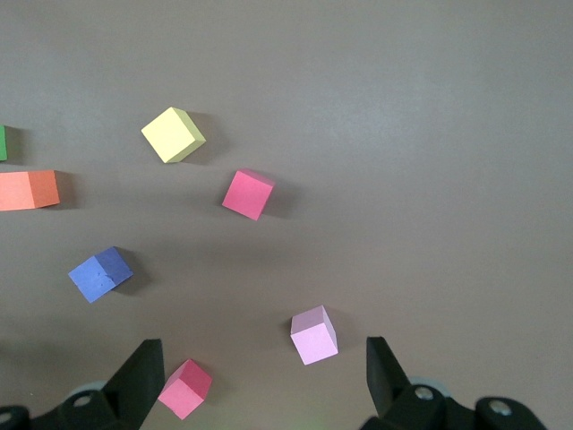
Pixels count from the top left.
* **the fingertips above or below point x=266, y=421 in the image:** above
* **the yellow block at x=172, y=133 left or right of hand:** left
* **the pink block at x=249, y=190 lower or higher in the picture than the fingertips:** higher
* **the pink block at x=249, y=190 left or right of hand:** left
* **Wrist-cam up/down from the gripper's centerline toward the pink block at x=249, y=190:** up
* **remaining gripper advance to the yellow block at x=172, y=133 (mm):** 363
